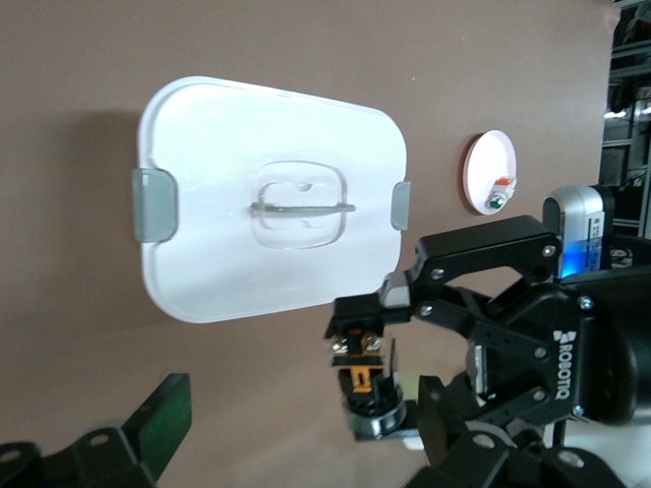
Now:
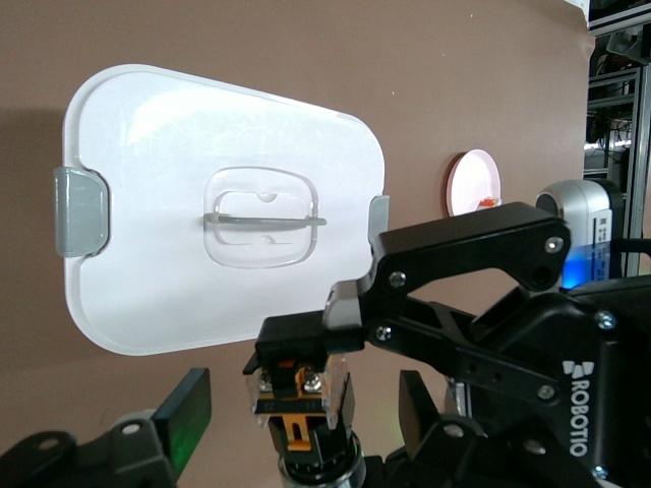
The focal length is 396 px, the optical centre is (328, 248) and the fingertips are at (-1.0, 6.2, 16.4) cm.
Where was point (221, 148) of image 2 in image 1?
[265, 146]
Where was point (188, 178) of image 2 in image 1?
[239, 173]
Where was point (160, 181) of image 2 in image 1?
[216, 177]
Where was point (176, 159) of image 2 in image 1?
[229, 157]
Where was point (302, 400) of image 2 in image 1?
[366, 357]
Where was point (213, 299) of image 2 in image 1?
[259, 276]
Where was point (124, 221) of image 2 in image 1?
[189, 211]
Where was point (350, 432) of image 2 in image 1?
[396, 381]
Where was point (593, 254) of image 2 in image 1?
[588, 247]
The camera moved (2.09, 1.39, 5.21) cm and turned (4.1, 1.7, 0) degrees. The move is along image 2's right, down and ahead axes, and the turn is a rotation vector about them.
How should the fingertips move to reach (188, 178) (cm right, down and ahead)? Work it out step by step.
In image 1: (239, 173)
Lens distortion: small
Corrected for the turn = (239, 173) rotated by (-4.1, -1.7, 0) degrees = (228, 202)
Disparity in x = 228 − 188 = 40 px
Pixels from centre = 228 − 328 = -100 px
Depth = (focal length × move right − pixels from centre × move ahead) ÷ disparity = (396 × 2.09 − (-100) × 5.21) ÷ 40 = (827.64 − (-521)) ÷ 40 = 1348.64 ÷ 40 = 33.7 cm
Right of the camera = (x − centre x) × depth ÷ focal length = (188 − 328) × 33.7 ÷ 396 = -11.9 cm
Down from the camera = (y − centre y) × depth ÷ focal length = (178 − 248) × 33.7 ÷ 396 = -6.0 cm
From the fingertips = (right, down, depth) − fingertips = (-11.9, -6.0, 33.7) − (-1.0, 6.2, 16.4) = (-10.9, -12.2, 17.3) cm
Between the fingers? no
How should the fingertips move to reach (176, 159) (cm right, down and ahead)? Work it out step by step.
In image 1: (229, 157)
Lens distortion: small
Corrected for the turn = (229, 157) rotated by (-4.1, -1.7, 0) degrees = (218, 186)
Disparity in x = 218 − 176 = 42 px
Pixels from centre = 218 − 328 = -110 px
Depth = (focal length × move right − pixels from centre × move ahead) ÷ disparity = (396 × 2.09 − (-110) × 5.21) ÷ 42 = (827.64 − (-573.1)) ÷ 42 = 1400.74 ÷ 42 = 33.4 cm
Right of the camera ≈ -12.9 cm
Down from the camera ≈ -7.6 cm
From the fingertips = (right, down, depth) − fingertips = (-12.9, -7.6, 33.4) − (-1.0, 6.2, 16.4) = (-11.9, -13.8, 17.0) cm
Between the fingers? no
